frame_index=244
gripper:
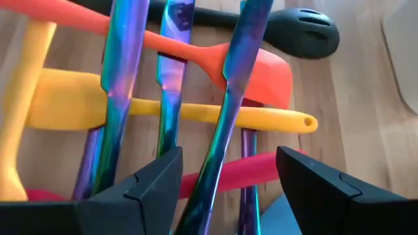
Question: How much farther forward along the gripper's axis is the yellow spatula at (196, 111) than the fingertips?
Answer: around 4.0 cm

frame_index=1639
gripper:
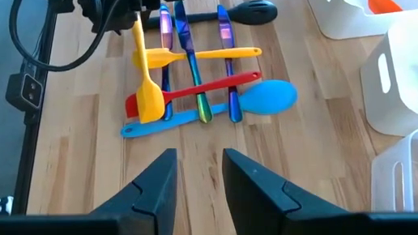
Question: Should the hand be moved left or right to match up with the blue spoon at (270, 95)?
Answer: right

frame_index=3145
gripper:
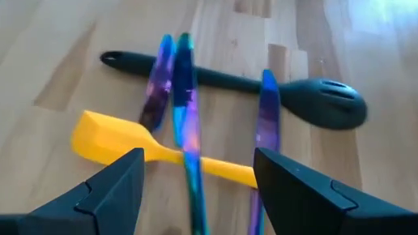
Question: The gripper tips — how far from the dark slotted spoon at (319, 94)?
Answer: around 18.8 cm

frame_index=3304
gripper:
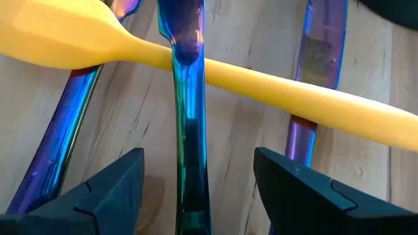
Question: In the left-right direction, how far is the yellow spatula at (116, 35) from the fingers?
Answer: left 3.7 cm

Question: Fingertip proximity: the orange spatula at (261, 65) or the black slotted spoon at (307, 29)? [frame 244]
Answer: the orange spatula

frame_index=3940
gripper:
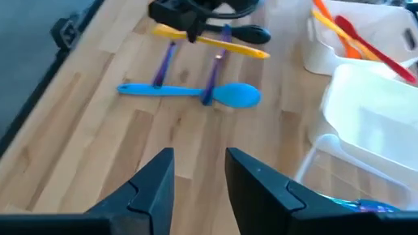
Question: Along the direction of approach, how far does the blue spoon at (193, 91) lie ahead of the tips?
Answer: around 39.1 cm

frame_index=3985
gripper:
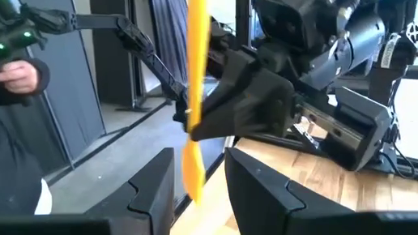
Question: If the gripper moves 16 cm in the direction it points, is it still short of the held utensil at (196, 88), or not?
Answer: no

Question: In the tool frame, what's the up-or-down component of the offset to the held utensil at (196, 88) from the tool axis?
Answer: up 0.6 cm

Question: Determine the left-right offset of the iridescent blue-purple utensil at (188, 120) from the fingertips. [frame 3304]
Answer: left 0.7 cm

